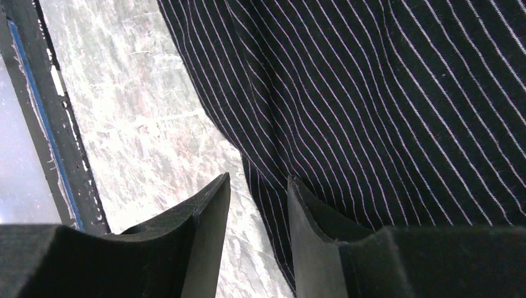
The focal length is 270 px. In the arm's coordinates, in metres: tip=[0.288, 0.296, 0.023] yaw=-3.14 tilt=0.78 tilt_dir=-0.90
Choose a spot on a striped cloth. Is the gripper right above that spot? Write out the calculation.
Striped cloth: at (362, 92)
Spot straight below the gripper: (261, 179)
Gap right in the picture ≈ 0.050 m
Gap up in the picture ≈ 0.050 m
Picture right, in the arm's axes = (cos(yaw), sin(yaw)) = (cos(-3.14), sin(-3.14)) = (-1.000, -0.002)
Picture up, in the arm's axes = (-sin(yaw), cos(yaw)) = (0.002, -1.000)
Move = gap right * picture right + gap up * picture up = 0.050 * (-1.000, -0.002) + 0.050 * (0.002, -1.000) = (-0.050, -0.050) m
Target = tip + move = (0.288, 0.296) + (-0.050, -0.050) = (0.238, 0.246) m
Distance to move = sqrt((-0.050)^2 + (-0.050)^2) = 0.071 m
Lined up (within 0.02 m)? 0.071 >= 0.02, so no
